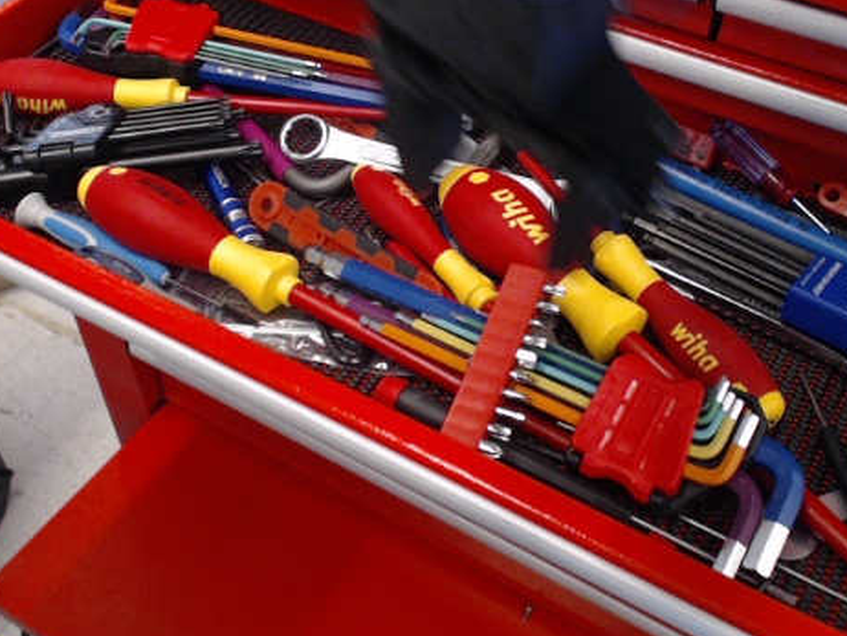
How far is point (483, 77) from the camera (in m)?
0.29
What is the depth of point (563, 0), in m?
0.27
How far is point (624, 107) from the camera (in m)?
0.29
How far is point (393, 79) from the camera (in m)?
0.32
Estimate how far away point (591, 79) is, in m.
0.30
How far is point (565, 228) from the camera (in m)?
0.31
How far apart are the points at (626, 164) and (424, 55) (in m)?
0.07
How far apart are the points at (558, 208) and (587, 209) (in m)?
0.01
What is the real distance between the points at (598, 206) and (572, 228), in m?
0.02
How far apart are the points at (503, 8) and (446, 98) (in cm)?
5.6
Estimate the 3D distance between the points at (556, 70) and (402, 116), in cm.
5.7
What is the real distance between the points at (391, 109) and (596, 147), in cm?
6.4
